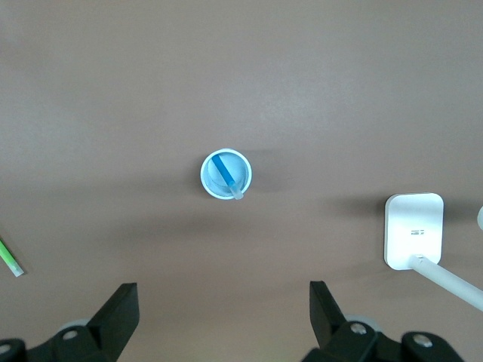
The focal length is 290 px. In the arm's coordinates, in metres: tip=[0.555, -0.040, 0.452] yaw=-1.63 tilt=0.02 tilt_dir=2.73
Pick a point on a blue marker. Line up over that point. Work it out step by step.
Blue marker: at (235, 190)
Where the gripper would land: (236, 187)
Error right in the image ≈ -0.002 m
Error up in the image ≈ -0.003 m
Image right, in the arm's axes = (cos(yaw), sin(yaw)) = (cos(-1.63), sin(-1.63)) = (-0.059, -0.998)
Image up, in the arm's axes = (-sin(yaw), cos(yaw)) = (0.998, -0.059)
Move = error right × image right + error up × image up = -0.002 × (-0.059, -0.998) + (-0.003) × (0.998, -0.059) = (-0.003, 0.002) m
Goal = tip + move = (0.555, -0.040) + (-0.003, 0.002) = (0.552, -0.038) m
Length of the move = √((-0.003)² + 0.002²) = 0.004 m
Lined up before the move (within 0.02 m)? 0.004 < 0.02, so yes
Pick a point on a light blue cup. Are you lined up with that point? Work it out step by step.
Light blue cup: at (210, 184)
Where the gripper would land: (236, 187)
Error right in the image ≈ -0.051 m
Error up in the image ≈ 0.002 m
Image right, in the arm's axes = (cos(yaw), sin(yaw)) = (cos(-1.63), sin(-1.63)) = (-0.059, -0.998)
Image up, in the arm's axes = (-sin(yaw), cos(yaw)) = (0.998, -0.059)
Move = error right × image right + error up × image up = -0.051 × (-0.059, -0.998) + 0.002 × (0.998, -0.059) = (0.005, 0.051) m
Goal = tip + move = (0.555, -0.040) + (0.005, 0.051) = (0.560, 0.011) m
Length of the move = √(0.005² + 0.051²) = 0.051 m
Lined up (within 0.02 m)? 0.051 ≥ 0.02, so no
